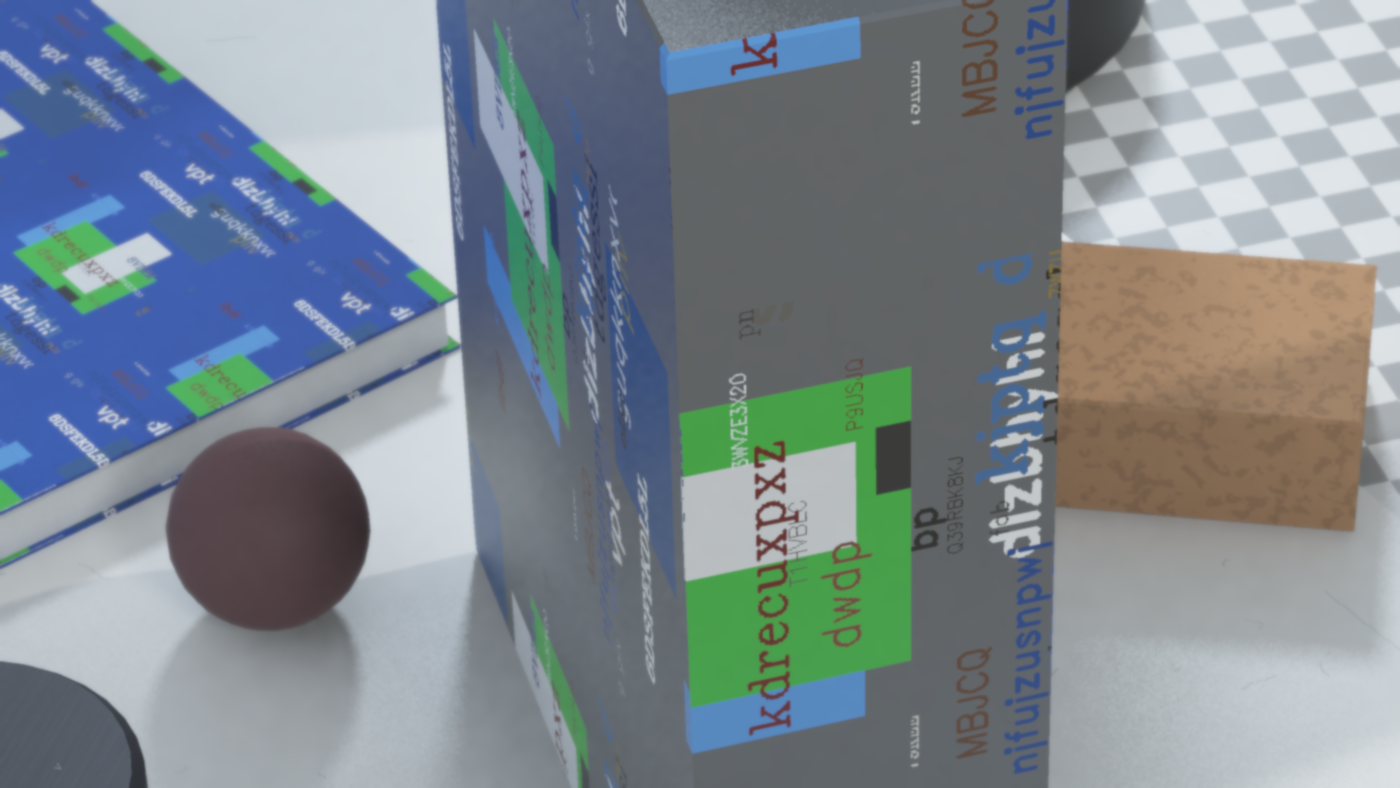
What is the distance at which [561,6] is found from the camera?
0.77 metres

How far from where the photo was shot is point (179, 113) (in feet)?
3.49

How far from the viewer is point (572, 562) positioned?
860mm

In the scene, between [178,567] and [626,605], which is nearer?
[626,605]

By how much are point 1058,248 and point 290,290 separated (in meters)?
0.30

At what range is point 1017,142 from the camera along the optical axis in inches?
28.71

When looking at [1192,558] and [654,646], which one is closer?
[654,646]

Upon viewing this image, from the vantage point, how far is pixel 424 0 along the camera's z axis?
1120 mm

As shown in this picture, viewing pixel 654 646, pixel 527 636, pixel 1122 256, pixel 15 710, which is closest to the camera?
pixel 15 710

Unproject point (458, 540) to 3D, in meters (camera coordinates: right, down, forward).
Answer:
(-0.048, 0.029, 0.967)

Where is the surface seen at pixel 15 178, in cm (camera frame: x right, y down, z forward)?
(-14.8, -4.7, 104.5)

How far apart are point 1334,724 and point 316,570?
0.20 metres

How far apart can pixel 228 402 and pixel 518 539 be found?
97mm

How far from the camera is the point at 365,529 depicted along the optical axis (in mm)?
936

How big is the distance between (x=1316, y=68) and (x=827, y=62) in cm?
40.1

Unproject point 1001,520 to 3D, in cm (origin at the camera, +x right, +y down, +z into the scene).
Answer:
(4.8, 2.0, 77.5)

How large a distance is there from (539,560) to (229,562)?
0.220ft

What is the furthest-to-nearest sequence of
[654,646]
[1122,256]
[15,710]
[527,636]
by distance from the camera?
[1122,256] > [527,636] > [654,646] > [15,710]

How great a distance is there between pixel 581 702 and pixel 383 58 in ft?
0.87

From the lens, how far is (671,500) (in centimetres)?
76.2

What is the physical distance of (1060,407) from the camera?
3.128 feet

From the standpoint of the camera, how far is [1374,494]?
3.193ft
